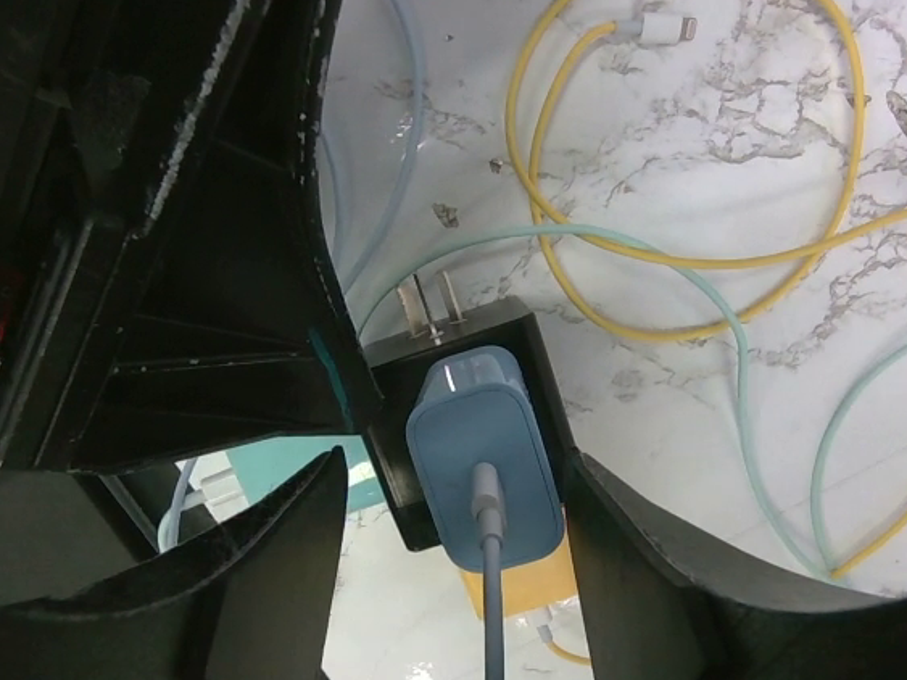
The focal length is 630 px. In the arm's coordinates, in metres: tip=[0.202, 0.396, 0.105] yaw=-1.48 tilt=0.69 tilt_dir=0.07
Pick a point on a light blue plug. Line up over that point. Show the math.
Light blue plug: pixel (485, 453)
Going straight down, the gripper lands at: (452, 468)
Gap right in the picture ≈ 0.007 m
Gap up in the picture ≈ 0.008 m
Picture right, in the arm's axes = (cos(yaw), sin(yaw)) = (cos(-1.48), sin(-1.48)) = (0.091, -0.996)
Picture up, in the arm's axes = (-sin(yaw), cos(yaw)) = (0.996, 0.091)
Move = gap right * picture right + gap up * picture up = 0.007 * (0.091, -0.996) + 0.008 * (0.996, 0.091) = (0.009, -0.006) m
New position = tip + move = (0.202, 0.396) + (0.009, -0.006) = (0.211, 0.390) m
Distance to move = sqrt(0.009^2 + (-0.006)^2) = 0.011 m
Lined up to begin with (within 0.02 m)? 0.011 < 0.02, so yes
